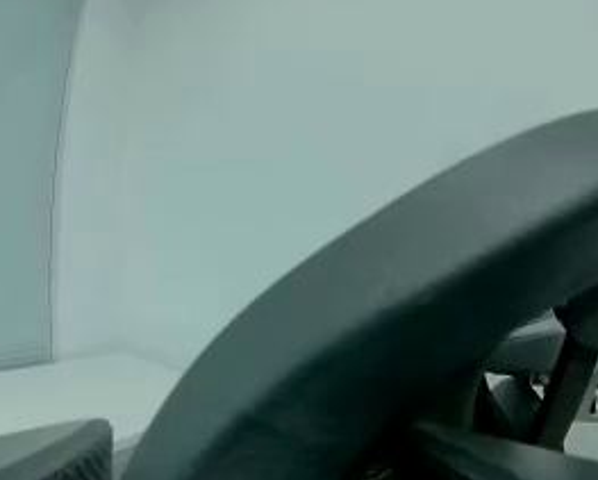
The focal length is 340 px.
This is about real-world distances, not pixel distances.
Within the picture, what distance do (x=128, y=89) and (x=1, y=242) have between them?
801mm

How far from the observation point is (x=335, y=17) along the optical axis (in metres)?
0.90

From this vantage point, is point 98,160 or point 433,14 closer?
point 433,14

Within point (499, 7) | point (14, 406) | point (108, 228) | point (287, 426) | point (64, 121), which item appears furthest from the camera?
point (108, 228)

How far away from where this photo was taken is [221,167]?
103.4cm

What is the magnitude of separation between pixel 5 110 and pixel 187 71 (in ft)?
2.08

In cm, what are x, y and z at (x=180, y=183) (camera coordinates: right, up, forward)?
(-39.2, 19.6, 110.2)

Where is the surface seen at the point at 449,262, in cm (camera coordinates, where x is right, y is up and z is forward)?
(3.3, -0.5, 7.3)

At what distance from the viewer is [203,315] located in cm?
102.2

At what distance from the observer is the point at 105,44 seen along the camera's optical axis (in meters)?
1.16

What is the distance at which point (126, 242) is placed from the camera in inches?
47.49

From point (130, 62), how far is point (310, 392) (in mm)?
1605

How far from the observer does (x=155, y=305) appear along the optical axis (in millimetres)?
1117

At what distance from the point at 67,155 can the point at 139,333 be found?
27.57 inches

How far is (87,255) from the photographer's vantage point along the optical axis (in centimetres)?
110.4

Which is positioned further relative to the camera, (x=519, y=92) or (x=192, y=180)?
(x=192, y=180)

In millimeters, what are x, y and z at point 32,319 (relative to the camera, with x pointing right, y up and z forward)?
(-879, -257, 920)

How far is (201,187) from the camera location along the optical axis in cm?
106.3

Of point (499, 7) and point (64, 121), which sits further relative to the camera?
point (64, 121)

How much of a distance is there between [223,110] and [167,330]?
758 millimetres

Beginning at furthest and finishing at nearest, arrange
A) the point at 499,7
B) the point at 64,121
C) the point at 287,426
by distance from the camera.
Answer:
the point at 64,121, the point at 499,7, the point at 287,426

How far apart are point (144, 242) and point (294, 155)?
2.098 ft

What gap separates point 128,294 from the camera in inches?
46.67
